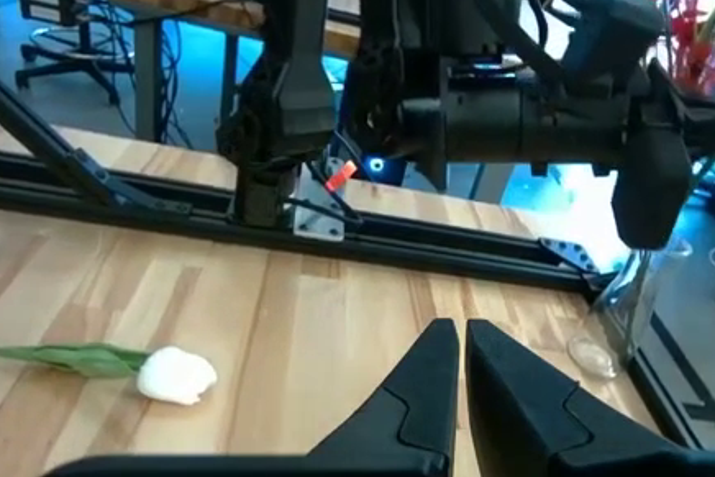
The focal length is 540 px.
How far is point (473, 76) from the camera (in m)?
0.335
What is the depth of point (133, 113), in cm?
254.4
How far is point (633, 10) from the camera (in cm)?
28.8
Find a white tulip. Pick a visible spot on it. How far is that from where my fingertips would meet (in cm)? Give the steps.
Where the fingertips would meet: pixel (472, 346), depth ≈ 10.9 cm
White tulip: pixel (177, 377), depth ≈ 35.3 cm
Ahead = object depth - fingertip depth = 35.3 - 10.9 = 24.4 cm
Right of the fingertips ≈ -17.2 cm
Down from the fingertips ≈ 6.3 cm
Distance = √(ahead² + right² + down²) = √(24.4² + (-17.2)² + 6.3²) = 30.5 cm
